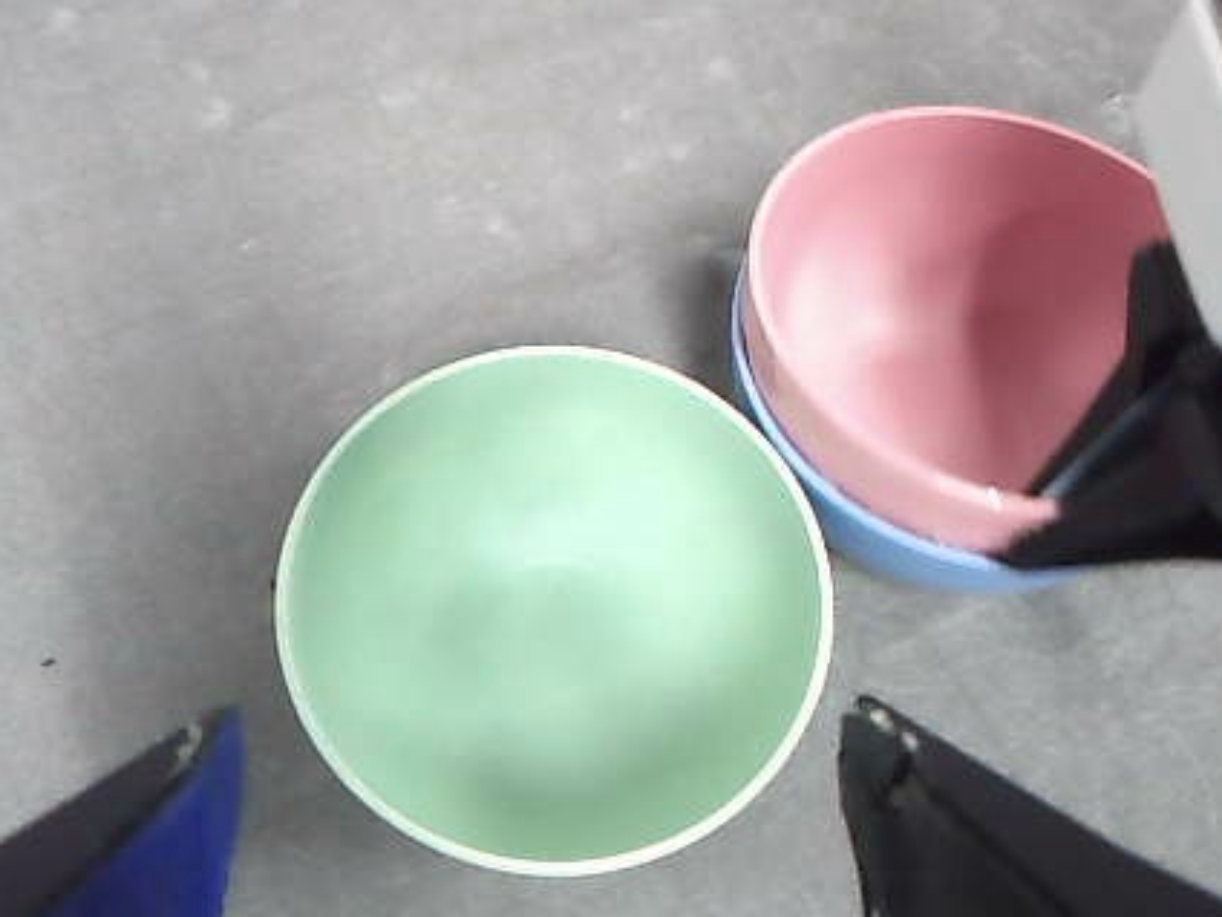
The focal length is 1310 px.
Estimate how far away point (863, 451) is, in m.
0.34
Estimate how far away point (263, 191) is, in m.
0.50
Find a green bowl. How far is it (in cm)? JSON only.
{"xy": [554, 609], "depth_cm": 42.4}
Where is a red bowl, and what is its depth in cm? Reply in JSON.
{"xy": [943, 318], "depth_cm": 44.2}
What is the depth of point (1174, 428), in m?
0.27
